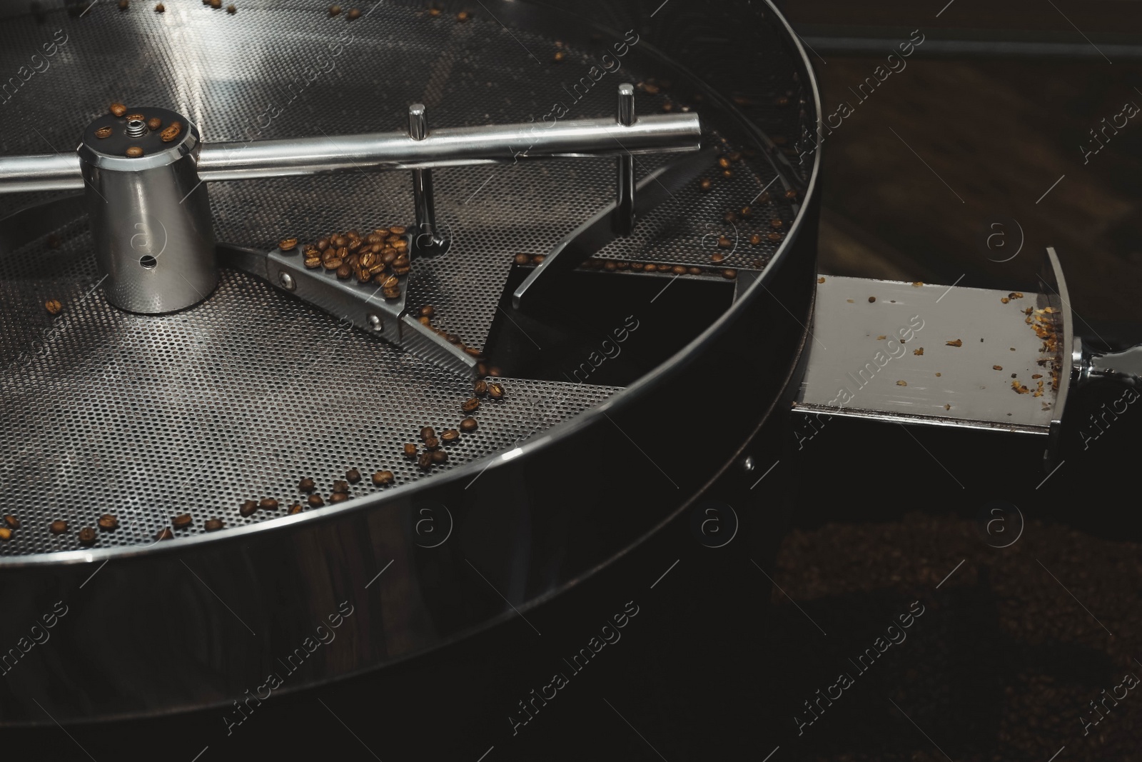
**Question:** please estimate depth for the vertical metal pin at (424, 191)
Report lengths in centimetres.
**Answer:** 103.3 centimetres

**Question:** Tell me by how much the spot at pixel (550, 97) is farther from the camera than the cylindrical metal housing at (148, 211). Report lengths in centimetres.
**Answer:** 21.3 centimetres

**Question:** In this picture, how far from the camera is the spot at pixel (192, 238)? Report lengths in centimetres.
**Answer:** 97.9 centimetres

